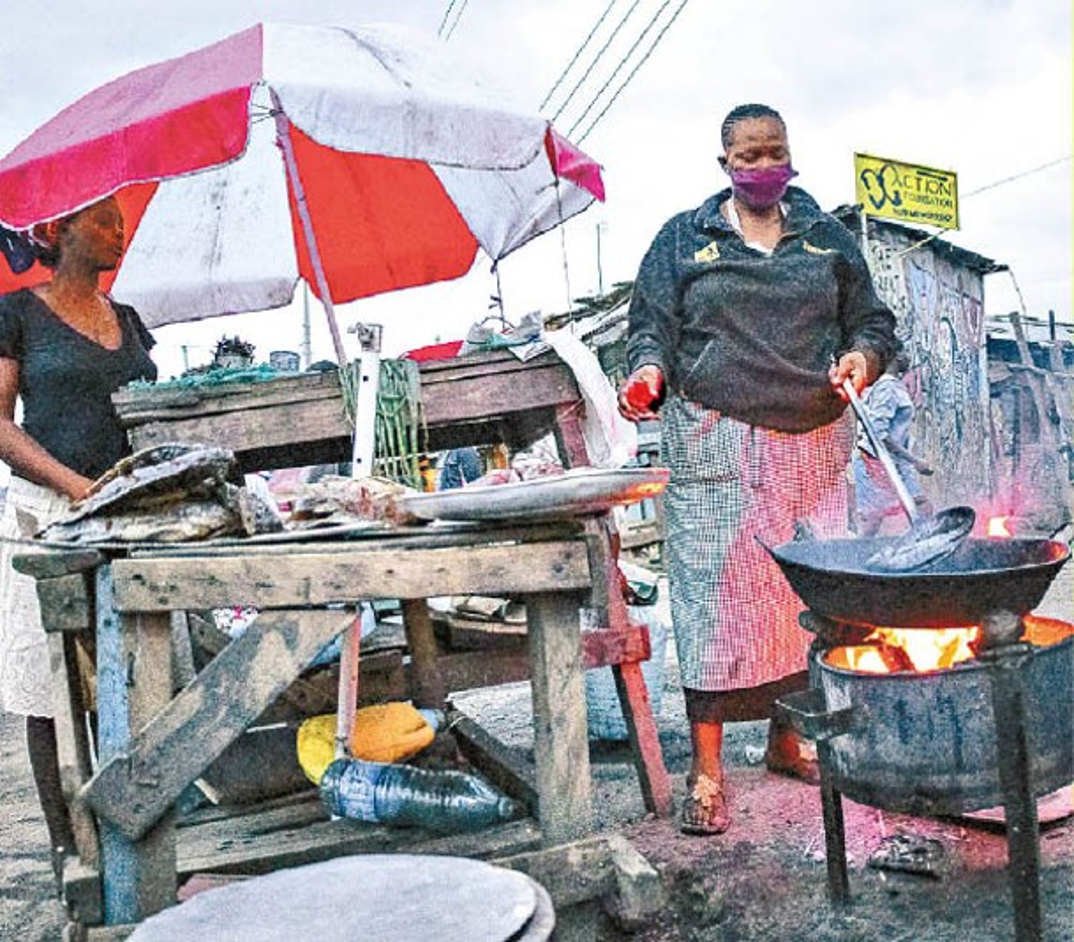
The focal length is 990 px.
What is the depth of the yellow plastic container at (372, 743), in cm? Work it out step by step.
Edge pixels: (296, 755), (443, 715)
Real size ≈ 44.4 cm
Size in pixels = sqrt((443 - 296)^2 + (755 - 715)^2) = 152 px
Depth = focal length * real size / size in pixels = 990 * 44.4 / 152 = 289.2 cm
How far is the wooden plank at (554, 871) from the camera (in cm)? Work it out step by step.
Edge pixels: (492, 863), (606, 838)
Real size ≈ 25.2 cm
Size in pixels = sqrt((606 - 492)^2 + (863 - 838)^2) = 117 px
Depth = focal length * real size / size in pixels = 990 * 25.2 / 117 = 213.2 cm
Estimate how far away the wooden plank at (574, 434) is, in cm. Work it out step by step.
Edge pixels: (565, 402), (574, 467)
Real size ≈ 24.6 cm
Size in pixels = sqrt((574 - 565)^2 + (467 - 402)^2) = 66 px
Depth = focal length * real size / size in pixels = 990 * 24.6 / 66 = 369.0 cm
